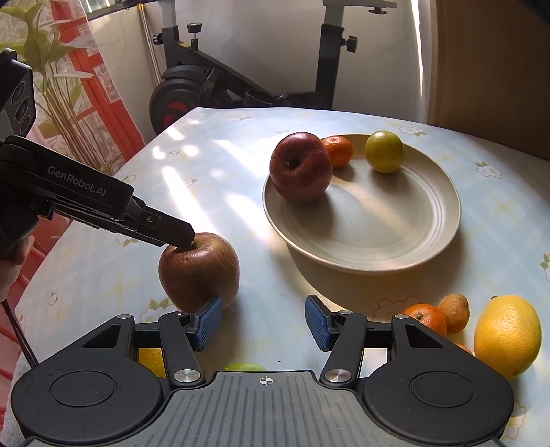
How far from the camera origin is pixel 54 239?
22.27 inches

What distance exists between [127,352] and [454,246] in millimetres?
252

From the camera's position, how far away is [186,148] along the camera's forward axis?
0.407 meters

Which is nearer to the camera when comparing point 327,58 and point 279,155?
point 279,155

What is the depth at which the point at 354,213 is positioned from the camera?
0.236 m

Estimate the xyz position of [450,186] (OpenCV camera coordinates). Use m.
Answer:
(0.185, -0.054, 0.202)

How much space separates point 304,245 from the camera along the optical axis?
218 mm

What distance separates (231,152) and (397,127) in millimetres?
262

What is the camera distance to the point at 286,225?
23.7 centimetres

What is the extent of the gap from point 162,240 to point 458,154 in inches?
14.75

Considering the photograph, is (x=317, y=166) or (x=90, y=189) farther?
(x=317, y=166)

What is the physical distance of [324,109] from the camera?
0.718m

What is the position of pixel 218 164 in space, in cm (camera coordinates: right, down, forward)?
(-6.3, -10.7, 34.8)

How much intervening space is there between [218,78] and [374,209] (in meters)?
0.792

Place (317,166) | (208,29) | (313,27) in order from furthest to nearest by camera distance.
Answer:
1. (208,29)
2. (313,27)
3. (317,166)

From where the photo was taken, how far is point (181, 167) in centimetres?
36.6

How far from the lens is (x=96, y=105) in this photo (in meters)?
0.578

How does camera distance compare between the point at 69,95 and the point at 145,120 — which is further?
the point at 145,120

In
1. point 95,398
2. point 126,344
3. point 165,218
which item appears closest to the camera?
point 95,398

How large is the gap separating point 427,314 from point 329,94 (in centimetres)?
73.5

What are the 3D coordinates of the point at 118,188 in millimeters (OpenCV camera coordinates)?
(-74, -27, 114)

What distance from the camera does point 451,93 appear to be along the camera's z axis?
0.288 metres

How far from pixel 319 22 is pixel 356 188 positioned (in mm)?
876
